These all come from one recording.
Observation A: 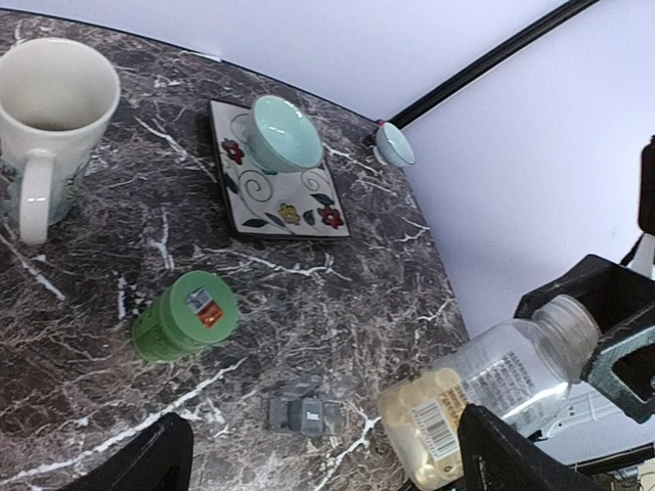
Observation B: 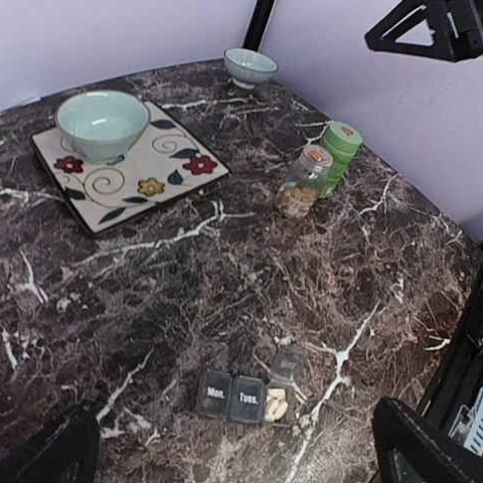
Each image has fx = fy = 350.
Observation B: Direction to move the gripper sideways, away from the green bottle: left.
